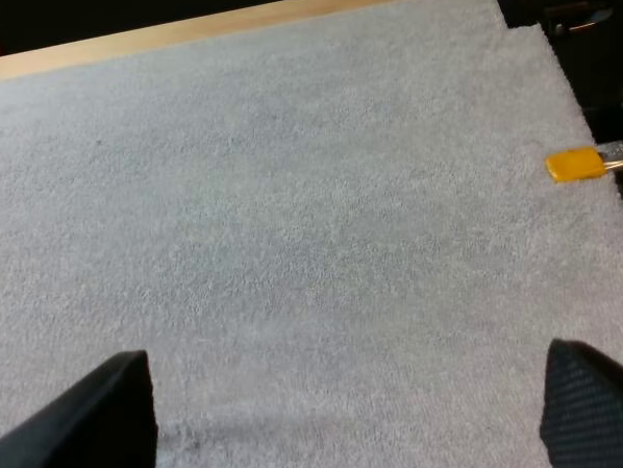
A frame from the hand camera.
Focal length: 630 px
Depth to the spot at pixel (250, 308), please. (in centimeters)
42.2 centimeters
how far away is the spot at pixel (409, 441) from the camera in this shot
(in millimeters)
333 millimeters
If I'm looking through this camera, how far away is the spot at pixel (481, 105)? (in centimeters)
50.2 centimeters
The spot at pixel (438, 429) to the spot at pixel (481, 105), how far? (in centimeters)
27.3 centimeters
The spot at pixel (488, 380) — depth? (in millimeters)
345 millimeters
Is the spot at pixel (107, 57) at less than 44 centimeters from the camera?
No
